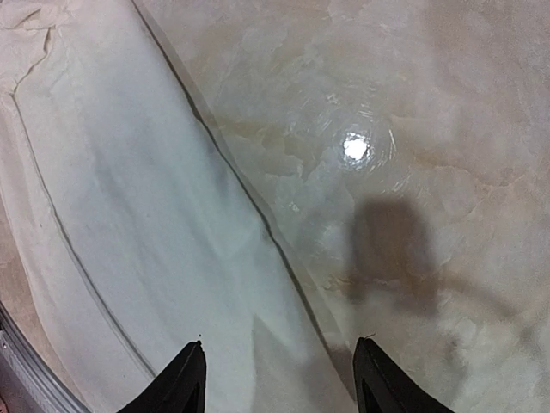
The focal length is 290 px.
Input: How close are the fingertips to the white garment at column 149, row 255, distance-wise? No need to be exact. Write numbers in words.
Output: One hundred nineteen millimetres.
